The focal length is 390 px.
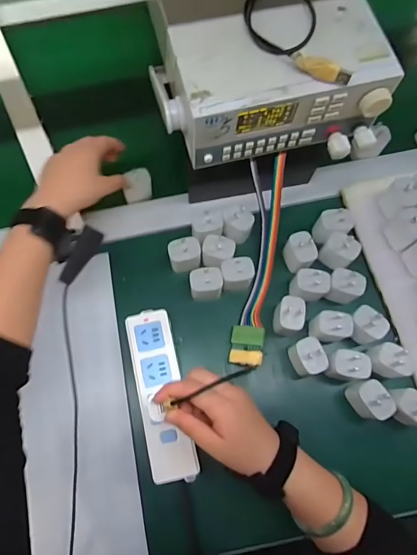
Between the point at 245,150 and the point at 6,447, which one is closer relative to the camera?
the point at 6,447

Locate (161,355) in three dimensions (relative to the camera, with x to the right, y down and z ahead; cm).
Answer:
(-5.8, 9.4, 47.3)

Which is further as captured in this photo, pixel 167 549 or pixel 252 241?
pixel 252 241

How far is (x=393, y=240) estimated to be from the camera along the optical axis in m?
0.54

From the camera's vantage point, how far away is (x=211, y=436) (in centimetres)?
38.5

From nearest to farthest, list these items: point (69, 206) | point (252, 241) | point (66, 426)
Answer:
point (69, 206) < point (66, 426) < point (252, 241)

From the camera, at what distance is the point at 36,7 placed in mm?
660

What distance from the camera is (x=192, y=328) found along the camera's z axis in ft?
1.71

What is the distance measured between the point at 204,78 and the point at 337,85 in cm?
12.9

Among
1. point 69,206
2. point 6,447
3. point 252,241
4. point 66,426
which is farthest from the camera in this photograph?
point 252,241

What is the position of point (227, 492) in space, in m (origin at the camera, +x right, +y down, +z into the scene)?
(0.022, 0.257, 0.479)

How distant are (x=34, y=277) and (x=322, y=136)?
1.151ft

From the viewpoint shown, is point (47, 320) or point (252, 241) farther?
point (252, 241)

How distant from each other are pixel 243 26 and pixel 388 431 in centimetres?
48.6

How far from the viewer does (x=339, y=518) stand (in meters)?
0.40

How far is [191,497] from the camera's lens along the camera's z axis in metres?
0.46

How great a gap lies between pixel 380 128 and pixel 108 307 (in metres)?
0.45

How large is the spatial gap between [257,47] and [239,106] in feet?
0.22

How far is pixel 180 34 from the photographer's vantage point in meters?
0.40

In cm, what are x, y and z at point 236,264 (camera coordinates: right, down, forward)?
(3.4, -1.7, 49.2)

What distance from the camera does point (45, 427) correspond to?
46.0 centimetres

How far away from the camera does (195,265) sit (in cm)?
53.4

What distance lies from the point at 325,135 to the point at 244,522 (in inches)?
17.99
